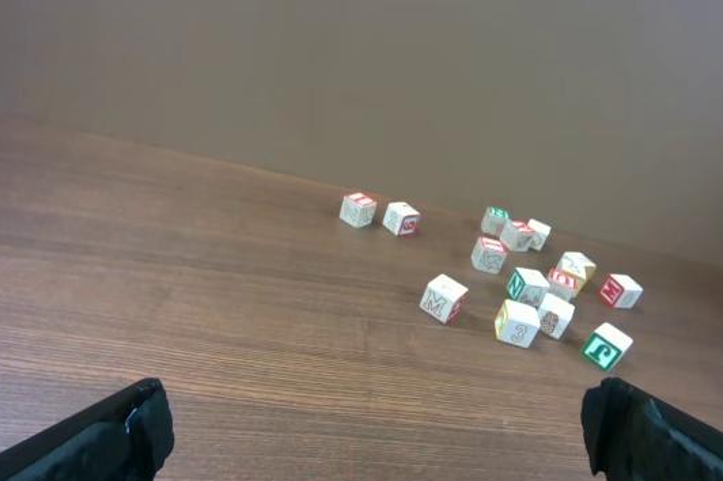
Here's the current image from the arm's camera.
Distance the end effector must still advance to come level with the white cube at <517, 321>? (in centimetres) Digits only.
25.4
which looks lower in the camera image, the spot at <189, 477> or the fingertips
the spot at <189, 477>
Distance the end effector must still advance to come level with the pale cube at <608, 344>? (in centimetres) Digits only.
25.5
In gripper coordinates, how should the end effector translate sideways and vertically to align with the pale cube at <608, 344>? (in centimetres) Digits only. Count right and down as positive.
20.7, 18.9
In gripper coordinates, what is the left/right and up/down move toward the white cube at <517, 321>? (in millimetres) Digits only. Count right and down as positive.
118, 162
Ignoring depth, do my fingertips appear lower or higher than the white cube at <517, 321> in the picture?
lower
